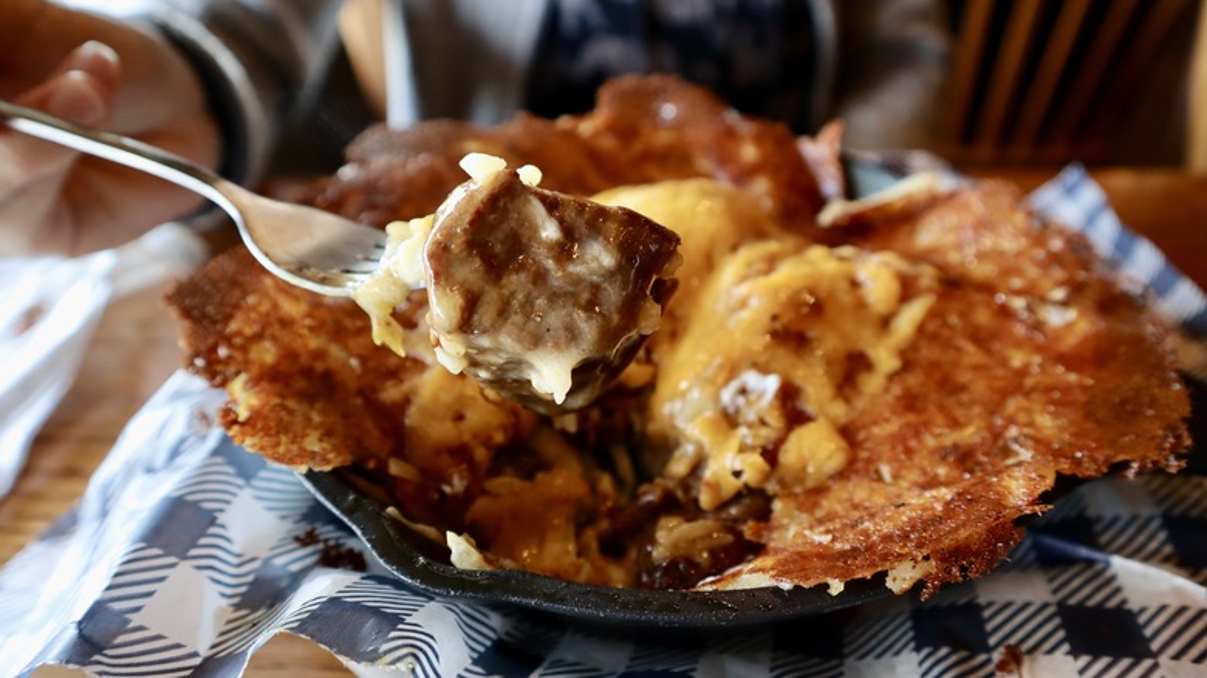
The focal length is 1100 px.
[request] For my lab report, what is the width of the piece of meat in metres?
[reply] I'd say 0.045 m.
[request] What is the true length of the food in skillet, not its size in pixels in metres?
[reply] 0.238 m, roughly.
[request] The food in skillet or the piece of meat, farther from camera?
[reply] The food in skillet is more distant.
